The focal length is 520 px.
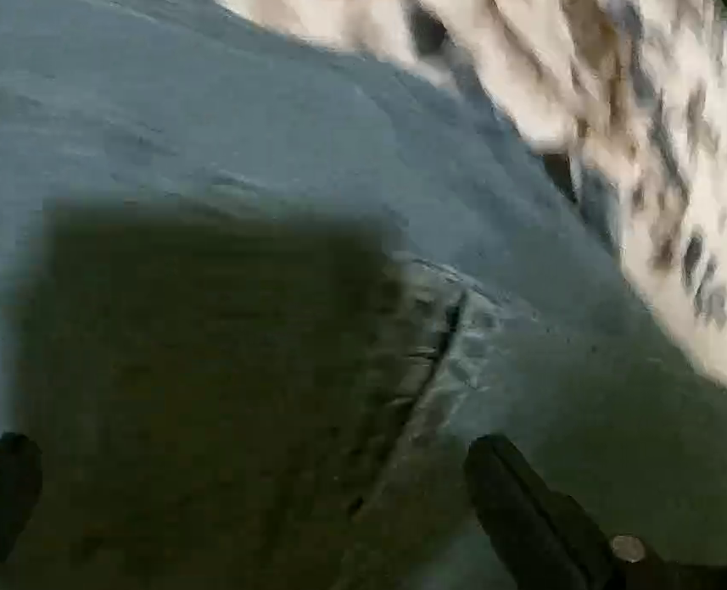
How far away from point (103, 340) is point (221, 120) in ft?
0.25

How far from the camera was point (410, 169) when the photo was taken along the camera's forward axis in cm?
18.2

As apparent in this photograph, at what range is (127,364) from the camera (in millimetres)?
133

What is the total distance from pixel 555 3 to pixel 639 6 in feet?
0.41

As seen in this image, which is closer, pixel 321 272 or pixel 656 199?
pixel 321 272

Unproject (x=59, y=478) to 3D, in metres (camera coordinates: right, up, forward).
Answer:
(-0.082, -0.053, 0.120)

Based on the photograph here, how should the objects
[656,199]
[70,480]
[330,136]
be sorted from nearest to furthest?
[70,480]
[330,136]
[656,199]

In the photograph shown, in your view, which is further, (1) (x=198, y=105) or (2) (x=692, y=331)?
(2) (x=692, y=331)

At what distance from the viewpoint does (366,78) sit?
0.18 meters

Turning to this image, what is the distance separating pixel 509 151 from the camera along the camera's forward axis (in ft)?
0.68

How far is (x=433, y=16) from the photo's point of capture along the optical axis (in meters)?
0.20

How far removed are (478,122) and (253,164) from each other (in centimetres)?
10.0

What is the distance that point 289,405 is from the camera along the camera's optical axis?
15.2cm

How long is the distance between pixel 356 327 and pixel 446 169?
71mm

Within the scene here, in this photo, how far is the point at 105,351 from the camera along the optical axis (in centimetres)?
13.1

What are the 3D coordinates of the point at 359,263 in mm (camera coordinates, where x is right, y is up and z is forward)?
(-1, 10, 168)

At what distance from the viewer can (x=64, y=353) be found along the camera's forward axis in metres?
0.12

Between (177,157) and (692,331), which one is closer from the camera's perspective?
(177,157)

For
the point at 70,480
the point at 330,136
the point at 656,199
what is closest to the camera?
the point at 70,480

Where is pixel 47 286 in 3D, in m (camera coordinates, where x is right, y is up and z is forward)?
(-0.087, 0.002, 0.124)

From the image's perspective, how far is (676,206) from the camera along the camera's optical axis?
282 mm

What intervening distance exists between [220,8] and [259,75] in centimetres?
3.1

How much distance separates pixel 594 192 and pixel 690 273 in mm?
108
